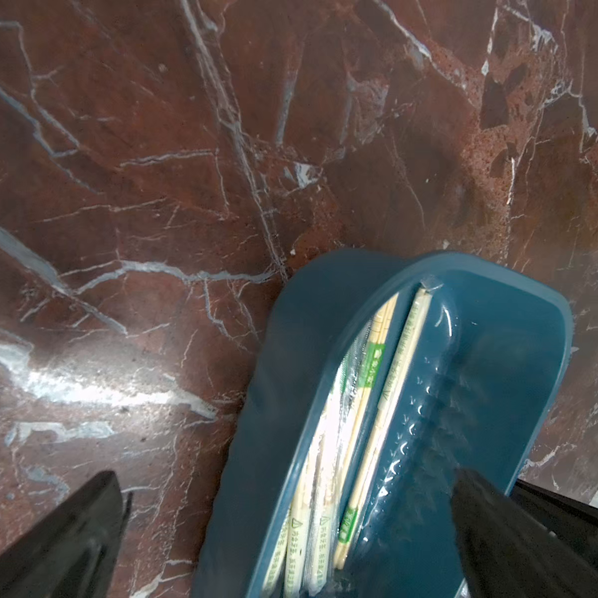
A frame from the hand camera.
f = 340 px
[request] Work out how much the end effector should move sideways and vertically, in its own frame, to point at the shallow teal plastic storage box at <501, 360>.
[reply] Right: 13.4 centimetres / down: 3.8 centimetres
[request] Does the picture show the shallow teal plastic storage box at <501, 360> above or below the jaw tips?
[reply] Above
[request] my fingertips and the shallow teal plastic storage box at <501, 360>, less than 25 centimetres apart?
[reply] Yes
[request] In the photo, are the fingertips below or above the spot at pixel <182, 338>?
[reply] Below
